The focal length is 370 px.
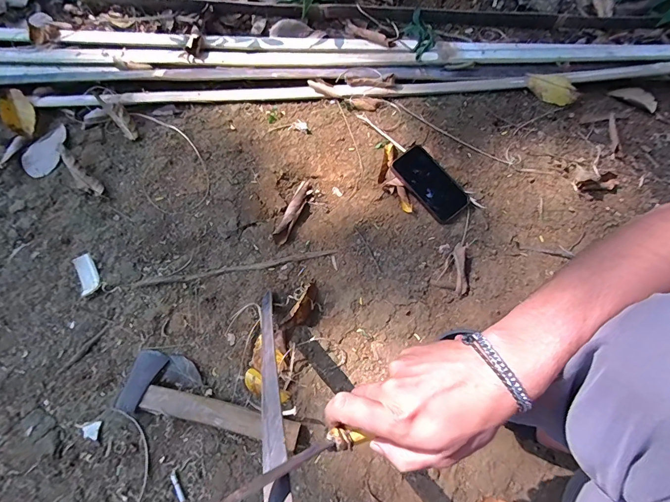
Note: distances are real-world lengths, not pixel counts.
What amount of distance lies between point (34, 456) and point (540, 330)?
0.693 meters

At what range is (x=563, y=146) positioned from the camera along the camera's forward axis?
0.725 meters

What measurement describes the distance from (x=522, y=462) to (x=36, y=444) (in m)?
0.719

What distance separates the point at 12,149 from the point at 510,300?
3.123ft

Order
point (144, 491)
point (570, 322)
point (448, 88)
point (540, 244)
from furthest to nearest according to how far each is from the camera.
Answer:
point (448, 88)
point (540, 244)
point (144, 491)
point (570, 322)

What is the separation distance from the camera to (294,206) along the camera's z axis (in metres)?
0.670

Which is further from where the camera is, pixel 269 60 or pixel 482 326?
pixel 269 60

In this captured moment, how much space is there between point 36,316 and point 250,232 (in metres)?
0.374

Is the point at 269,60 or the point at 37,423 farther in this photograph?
the point at 269,60

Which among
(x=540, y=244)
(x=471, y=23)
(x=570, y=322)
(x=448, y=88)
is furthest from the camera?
(x=471, y=23)

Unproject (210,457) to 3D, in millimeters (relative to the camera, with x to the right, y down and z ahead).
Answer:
(-184, 305, 552)

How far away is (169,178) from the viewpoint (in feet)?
2.295

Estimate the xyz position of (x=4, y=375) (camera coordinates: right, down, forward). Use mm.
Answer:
(-515, 195, 582)

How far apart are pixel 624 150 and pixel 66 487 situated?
3.622 ft

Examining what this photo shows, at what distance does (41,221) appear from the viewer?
67.2 centimetres

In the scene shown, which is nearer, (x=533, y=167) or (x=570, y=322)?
(x=570, y=322)

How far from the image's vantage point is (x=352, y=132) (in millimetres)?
730

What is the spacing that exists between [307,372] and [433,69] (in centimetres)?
65.5

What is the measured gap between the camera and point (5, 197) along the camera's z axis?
68.7 centimetres

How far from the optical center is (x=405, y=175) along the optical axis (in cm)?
67.9

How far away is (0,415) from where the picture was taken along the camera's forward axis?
0.561 meters

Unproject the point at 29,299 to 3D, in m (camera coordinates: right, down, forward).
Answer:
(-0.510, 0.081, 0.624)

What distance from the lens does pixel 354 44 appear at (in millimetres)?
820
